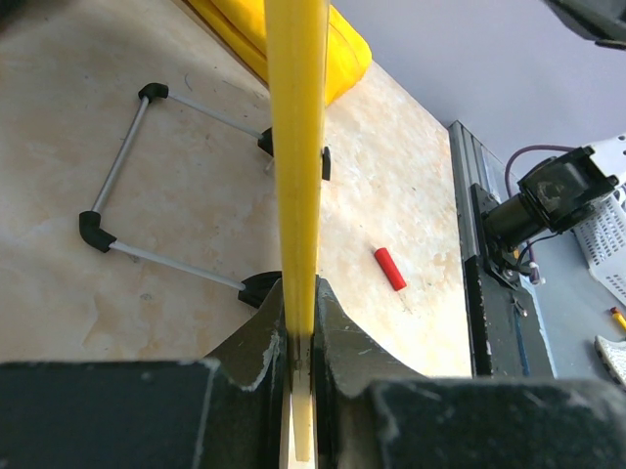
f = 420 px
Q1. Distance of pixel (192, 43) from the lens? Roughly is fine.
A1. 395 millimeters

Q2. What depth does the camera see pixel (240, 337) at? Roughly is fine.
A2. 97 millimeters

Q3. Which sits closer to the camera, pixel (454, 306) or pixel (615, 129), in this frame?
A3. pixel (454, 306)

Q4. Relative to the camera, is pixel (235, 281) nearer than pixel (484, 77)? (Y/N)
A4. Y

Q5. What's the distance from my viewpoint to pixel (258, 161)? Roughly is fine.
A5. 363 millimeters

Q6. Distance between pixel (615, 129) and pixel (454, 306) please
Roughly is fine.
A6. 602 millimeters

